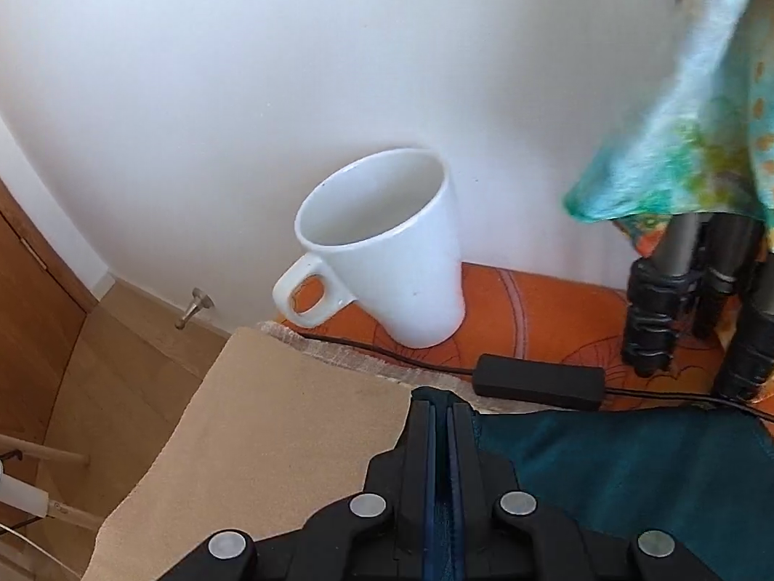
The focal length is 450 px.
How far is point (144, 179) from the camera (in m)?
0.483
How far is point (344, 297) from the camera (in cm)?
22.2
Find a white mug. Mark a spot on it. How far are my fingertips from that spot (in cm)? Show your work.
Where the fingertips would meet: pixel (436, 429), depth ≈ 12.9 cm
White mug: pixel (370, 254), depth ≈ 19.9 cm
Forward = object depth - fingertip depth = 19.9 - 12.9 = 7.0 cm
Right of the fingertips ≈ -2.9 cm
Down from the fingertips ≈ -5.9 cm
Distance = √(forward² + right² + down²) = √(7.0² + (-2.9)² + (-5.9)²) = 9.6 cm
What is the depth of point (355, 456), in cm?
22.0
